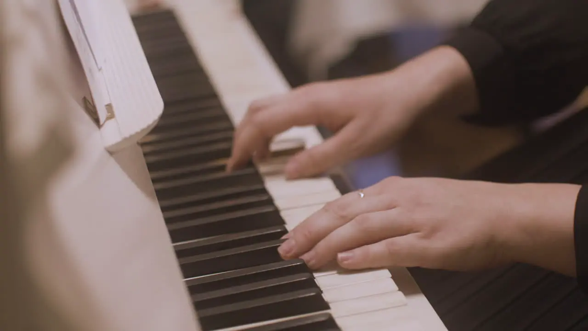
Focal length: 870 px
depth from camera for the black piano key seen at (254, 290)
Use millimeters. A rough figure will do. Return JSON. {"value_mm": 559}
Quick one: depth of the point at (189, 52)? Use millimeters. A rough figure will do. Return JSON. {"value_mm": 832}
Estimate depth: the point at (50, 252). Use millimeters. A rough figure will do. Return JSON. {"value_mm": 470}
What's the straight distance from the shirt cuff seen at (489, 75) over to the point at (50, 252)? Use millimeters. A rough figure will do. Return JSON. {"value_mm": 425}
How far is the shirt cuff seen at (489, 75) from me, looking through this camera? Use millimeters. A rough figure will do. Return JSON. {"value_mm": 745}
